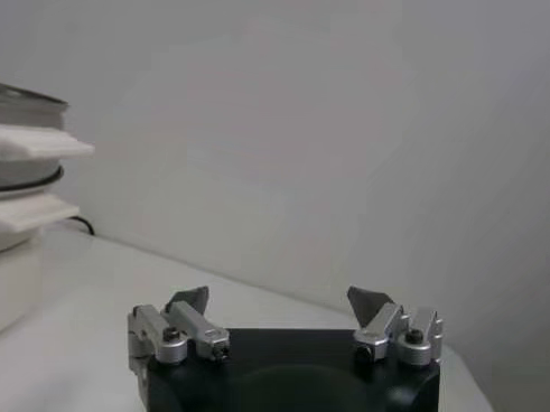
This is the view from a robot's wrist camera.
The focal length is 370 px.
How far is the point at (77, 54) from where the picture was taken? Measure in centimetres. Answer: I'd say 59.2 centimetres.
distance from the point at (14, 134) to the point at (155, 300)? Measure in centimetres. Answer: I get 27.6 centimetres.
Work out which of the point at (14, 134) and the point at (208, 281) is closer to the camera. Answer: Going with the point at (14, 134).
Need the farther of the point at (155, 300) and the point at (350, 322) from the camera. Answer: The point at (350, 322), it's more distant.
